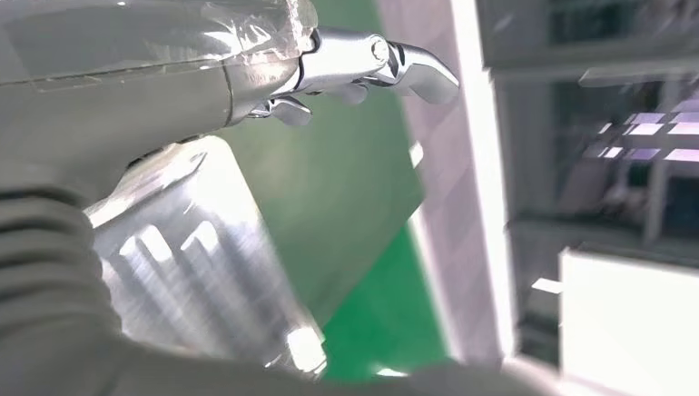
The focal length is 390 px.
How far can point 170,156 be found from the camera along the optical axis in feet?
1.133

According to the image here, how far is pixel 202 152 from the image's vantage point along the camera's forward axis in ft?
1.168

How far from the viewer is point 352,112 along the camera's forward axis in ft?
2.105

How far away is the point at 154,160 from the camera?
33.9 centimetres
